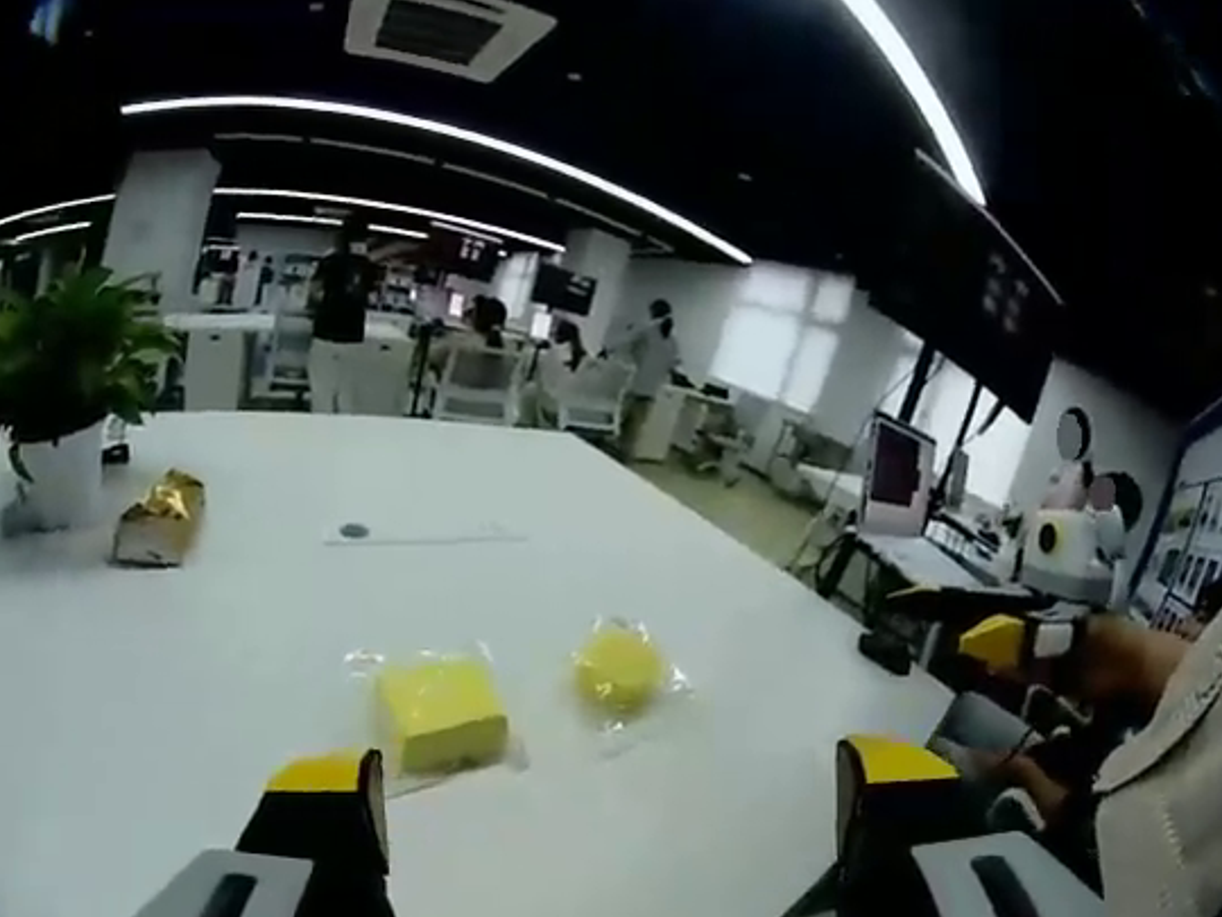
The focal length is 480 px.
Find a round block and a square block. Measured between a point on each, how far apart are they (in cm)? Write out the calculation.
Round block: at (618, 664), depth ≈ 42.4 cm
Square block: at (440, 714), depth ≈ 30.5 cm
Offset in the image plane ≈ 12.8 cm
Depth offset = 42.4 − 30.5 = 11.9 cm
Straight-line distance = √(offset in the image plane² + depth offset²) = √(12.8² + 11.9²) = 17.5 cm
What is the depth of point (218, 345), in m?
1.999
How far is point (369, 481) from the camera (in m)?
0.709
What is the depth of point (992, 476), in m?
3.349
